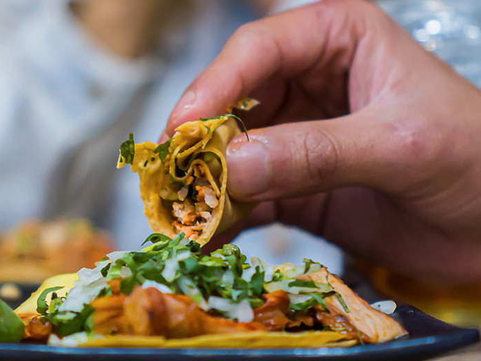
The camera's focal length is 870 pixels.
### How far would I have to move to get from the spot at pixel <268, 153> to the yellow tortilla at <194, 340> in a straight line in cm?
13.1cm

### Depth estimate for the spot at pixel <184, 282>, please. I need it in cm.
31.7cm

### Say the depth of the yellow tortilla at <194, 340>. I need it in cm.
27.6cm

